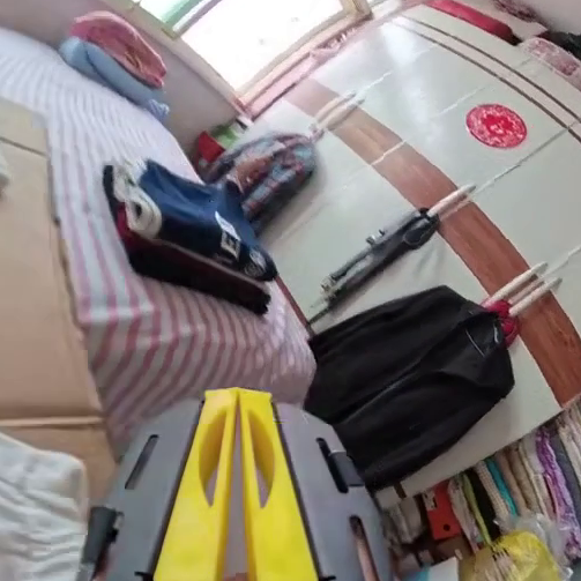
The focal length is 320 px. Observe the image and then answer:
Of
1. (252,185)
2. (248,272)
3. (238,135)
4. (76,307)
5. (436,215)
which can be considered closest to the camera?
(76,307)

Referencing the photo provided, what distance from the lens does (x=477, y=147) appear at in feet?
5.578

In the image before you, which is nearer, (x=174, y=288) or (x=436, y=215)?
(x=174, y=288)

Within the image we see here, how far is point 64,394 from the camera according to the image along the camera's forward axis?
0.236m

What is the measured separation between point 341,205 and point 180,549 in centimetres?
201.7

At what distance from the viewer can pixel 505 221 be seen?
4.876 feet

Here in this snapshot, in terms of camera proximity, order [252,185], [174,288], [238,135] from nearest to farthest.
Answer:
[174,288]
[252,185]
[238,135]

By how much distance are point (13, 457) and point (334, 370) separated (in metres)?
1.367

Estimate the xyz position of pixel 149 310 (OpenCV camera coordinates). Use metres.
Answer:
(-0.212, 0.022, 0.465)

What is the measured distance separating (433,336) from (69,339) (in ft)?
4.510

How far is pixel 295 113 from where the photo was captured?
240.7 centimetres

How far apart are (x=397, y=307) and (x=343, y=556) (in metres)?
1.538

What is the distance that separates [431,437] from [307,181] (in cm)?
165.7

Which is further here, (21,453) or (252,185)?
(252,185)

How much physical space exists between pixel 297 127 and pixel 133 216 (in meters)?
2.148

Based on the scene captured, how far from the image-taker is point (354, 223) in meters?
1.878

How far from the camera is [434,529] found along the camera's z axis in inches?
47.93

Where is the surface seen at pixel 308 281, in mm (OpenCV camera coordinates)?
(106, -55, 1899)

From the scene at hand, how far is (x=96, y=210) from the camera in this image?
0.527 metres

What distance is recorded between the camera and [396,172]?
6.105 ft

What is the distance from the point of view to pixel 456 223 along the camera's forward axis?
5.220ft

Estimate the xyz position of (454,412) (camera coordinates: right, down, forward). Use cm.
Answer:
(68.6, 44.8, 118.2)
